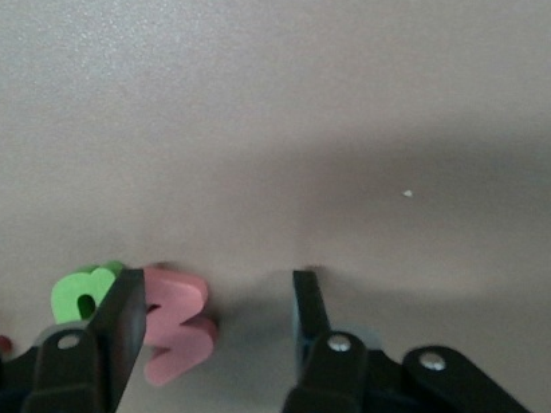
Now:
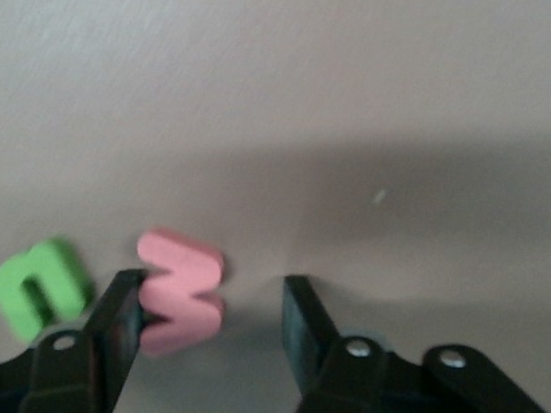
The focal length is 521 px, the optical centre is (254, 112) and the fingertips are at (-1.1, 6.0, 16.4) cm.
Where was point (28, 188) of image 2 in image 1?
[78, 203]
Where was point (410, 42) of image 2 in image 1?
[429, 40]
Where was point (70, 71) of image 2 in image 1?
[109, 91]
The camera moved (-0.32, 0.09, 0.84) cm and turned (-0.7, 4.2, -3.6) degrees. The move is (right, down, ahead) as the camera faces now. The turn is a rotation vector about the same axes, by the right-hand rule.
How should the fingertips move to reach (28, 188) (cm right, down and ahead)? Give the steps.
Same point in image 1: (78, 203)
Lens distortion: small
With the camera's turn undone = (78, 203) rotated by (0.7, -4.2, 3.6) degrees = (29, 186)
Shift in y = 186 - 188 = -2 px, too small to triangulate
Estimated depth: about 15.7 cm
Right of the camera = (x - centre x) * depth / focal length = (28 - 254) * 15.7 / 521 = -6.8 cm
Down from the camera = (y - centre y) * depth / focal length = (188 - 112) * 15.7 / 521 = 2.3 cm
Offset = (right, down, depth) - fingertips = (-6.8, 2.3, 15.7) - (-1.1, 6.0, 16.4) = (-5.7, -3.7, -0.7) cm
Between the fingers? no
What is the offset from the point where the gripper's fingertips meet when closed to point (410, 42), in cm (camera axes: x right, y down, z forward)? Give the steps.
Same point in image 1: (429, 40)
Lens distortion: small
With the camera's turn undone = (429, 40) rotated by (0.7, -4.2, 3.6) degrees = (392, 45)
Shift in x = 392 - 410 = -18 px
Pixels from centre = 392 - 254 = 138 px
Depth = (focal length * move right - pixels from centre * move ahead) / shift = (521 * (-0.32) - 138 * 0.84) / (-18) = (-166.72 - 115.92) / (-18) = -282.64 / (-18) = 15.7 cm
Right of the camera = (x - centre x) * depth / focal length = (410 - 254) * 15.7 / 521 = 4.7 cm
Down from the camera = (y - centre y) * depth / focal length = (42 - 112) * 15.7 / 521 = -2.1 cm
Offset = (right, down, depth) - fingertips = (4.7, -2.1, 15.7) - (-1.1, 6.0, 16.4) = (5.8, -8.1, -0.7) cm
Between the fingers? no
